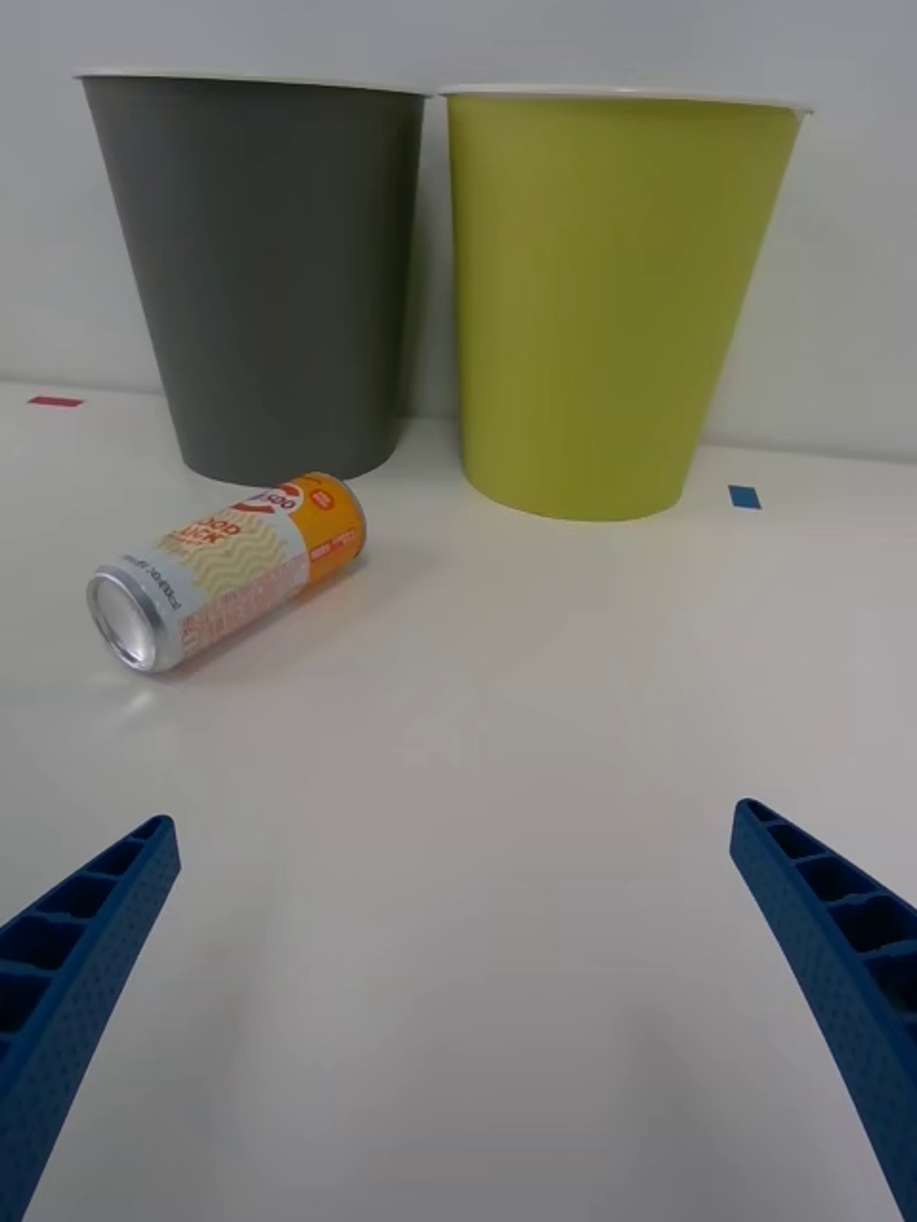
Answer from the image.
The vector from the gray bin at pixel [260, 277] to the light green bin at pixel [602, 296] has a length of twenty centimetres.
The depth of the gray bin at pixel [260, 277] is forty-three centimetres.
From the camera's viewpoint, the farther of the can at pixel [228, 568] and the light green bin at pixel [602, 296] is the light green bin.
To grasp the can at pixel [228, 568], the gripper must open about five centimetres.
